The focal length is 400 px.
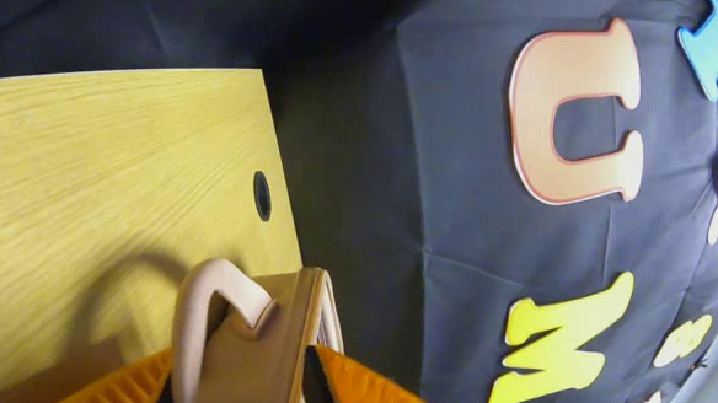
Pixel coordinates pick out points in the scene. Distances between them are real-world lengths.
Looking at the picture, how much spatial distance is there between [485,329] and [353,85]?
0.476 meters

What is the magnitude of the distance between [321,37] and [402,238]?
0.306 m

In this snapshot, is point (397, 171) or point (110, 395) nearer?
point (110, 395)

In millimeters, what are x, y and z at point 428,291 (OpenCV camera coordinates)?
(108, 151, 564)

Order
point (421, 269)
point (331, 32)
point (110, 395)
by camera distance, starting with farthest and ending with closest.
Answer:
1. point (421, 269)
2. point (331, 32)
3. point (110, 395)

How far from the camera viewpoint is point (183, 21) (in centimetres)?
37.3

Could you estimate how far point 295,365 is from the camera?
0.140 m

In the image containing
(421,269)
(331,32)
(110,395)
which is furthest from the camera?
(421,269)

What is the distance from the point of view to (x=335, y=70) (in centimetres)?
41.6

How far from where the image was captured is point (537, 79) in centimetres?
43.0

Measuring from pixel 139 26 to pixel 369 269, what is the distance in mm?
478

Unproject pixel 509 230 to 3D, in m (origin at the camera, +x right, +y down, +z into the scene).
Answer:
(0.216, 0.047, 0.524)

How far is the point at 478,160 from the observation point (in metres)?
0.473

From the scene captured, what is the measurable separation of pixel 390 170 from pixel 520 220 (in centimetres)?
21.0

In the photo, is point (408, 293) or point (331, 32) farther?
point (408, 293)

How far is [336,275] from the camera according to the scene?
1.819 feet

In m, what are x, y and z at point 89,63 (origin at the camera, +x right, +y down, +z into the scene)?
(-0.335, -0.204, 0.379)

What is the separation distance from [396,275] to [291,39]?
1.252 feet

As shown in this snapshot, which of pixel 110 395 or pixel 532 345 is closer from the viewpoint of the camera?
pixel 110 395

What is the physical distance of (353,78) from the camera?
16.54 inches

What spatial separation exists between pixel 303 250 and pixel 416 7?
38.2cm

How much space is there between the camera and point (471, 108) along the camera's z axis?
17.43 inches

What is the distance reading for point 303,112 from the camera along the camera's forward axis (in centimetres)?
44.0
